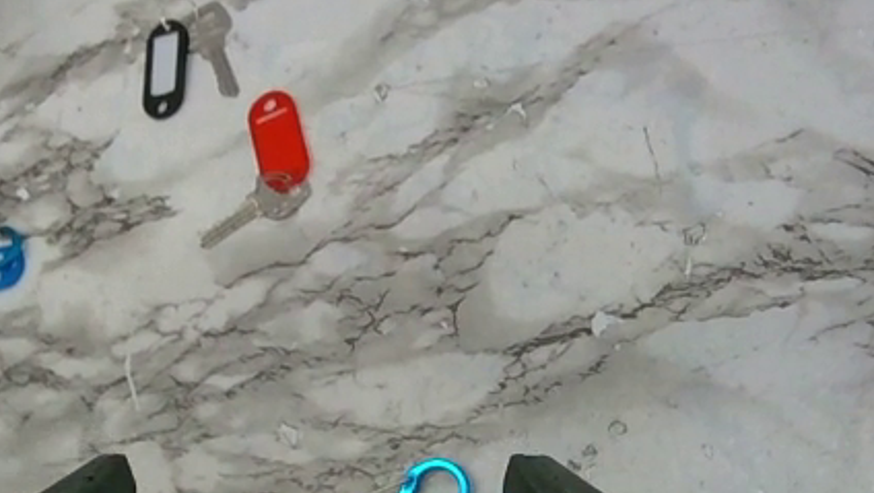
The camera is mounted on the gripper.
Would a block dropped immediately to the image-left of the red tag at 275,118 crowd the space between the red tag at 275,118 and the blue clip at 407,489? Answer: No.
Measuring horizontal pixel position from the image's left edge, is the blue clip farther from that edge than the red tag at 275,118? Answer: Yes.
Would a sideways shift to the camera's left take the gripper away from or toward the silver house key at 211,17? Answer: Toward.
